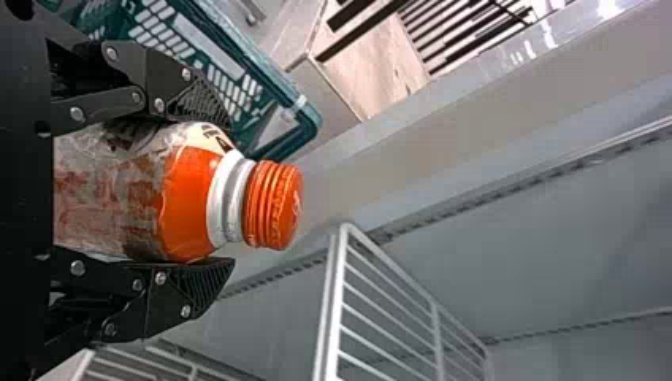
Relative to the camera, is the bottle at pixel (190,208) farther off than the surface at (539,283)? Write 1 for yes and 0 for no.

0

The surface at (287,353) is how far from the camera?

Roughly 56.2 centimetres.

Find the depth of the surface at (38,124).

That's 7.6 centimetres.

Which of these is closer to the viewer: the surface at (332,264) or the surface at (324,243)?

The surface at (332,264), I think.

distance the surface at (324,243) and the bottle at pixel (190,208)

About 19.1 centimetres apart.

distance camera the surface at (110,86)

12.5 centimetres.

